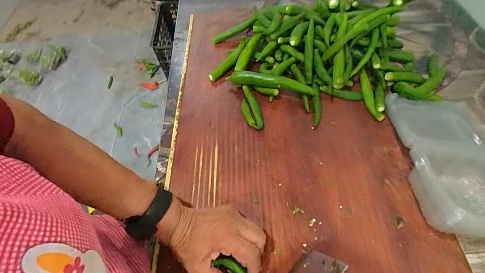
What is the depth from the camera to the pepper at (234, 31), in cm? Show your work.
Edge pixels: (213, 42), (256, 18)
Physical size across the view ≈ 11.5 cm
Size in the image = sqrt((256 - 213)^2 + (42 - 18)^2) = 49 px
Focal length ≈ 250 px
Distance from the camera = focal length * physical size / size in the image = 250 * 11.5 / 49 = 58.7 cm
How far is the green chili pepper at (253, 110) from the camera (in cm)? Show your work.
Edge pixels: (245, 85), (262, 128)
Physical size across the view ≈ 8.7 cm
Size in the image = sqrt((262 - 245)^2 + (128 - 85)^2) = 46 px
Distance from the camera = focal length * physical size / size in the image = 250 * 8.7 / 46 = 47.3 cm
